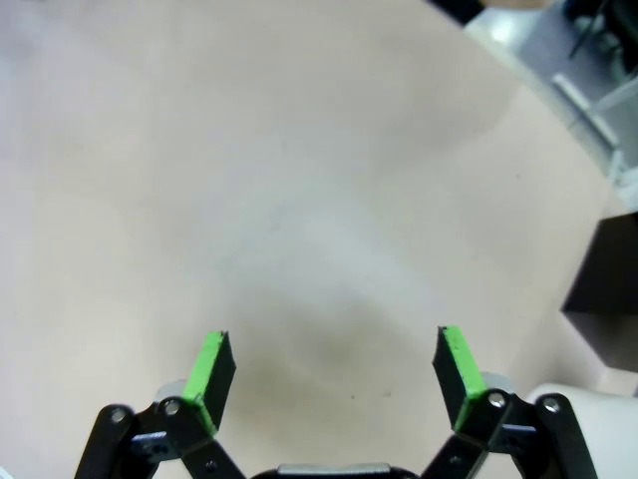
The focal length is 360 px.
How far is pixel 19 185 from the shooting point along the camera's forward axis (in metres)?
0.226

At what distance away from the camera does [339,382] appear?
0.249 m

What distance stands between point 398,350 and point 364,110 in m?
0.185

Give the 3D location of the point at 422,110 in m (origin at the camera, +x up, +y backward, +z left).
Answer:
(0.113, -0.276, -0.085)

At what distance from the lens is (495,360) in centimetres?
26.8

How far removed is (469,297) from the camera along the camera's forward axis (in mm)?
268

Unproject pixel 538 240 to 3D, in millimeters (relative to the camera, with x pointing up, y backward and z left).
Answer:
(6, -282, -196)

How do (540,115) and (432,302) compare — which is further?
(540,115)

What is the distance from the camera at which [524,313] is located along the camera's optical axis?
27.5 centimetres

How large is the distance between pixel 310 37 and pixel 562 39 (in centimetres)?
180.4

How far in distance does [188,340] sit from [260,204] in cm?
10.9

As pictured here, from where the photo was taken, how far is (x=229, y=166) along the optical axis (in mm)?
252

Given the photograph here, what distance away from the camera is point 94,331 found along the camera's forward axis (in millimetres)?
228

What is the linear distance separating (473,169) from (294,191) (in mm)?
149

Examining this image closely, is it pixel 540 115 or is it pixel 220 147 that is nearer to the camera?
pixel 220 147

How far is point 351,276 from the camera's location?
257 mm

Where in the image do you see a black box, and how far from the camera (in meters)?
(603, 289), 0.244 meters
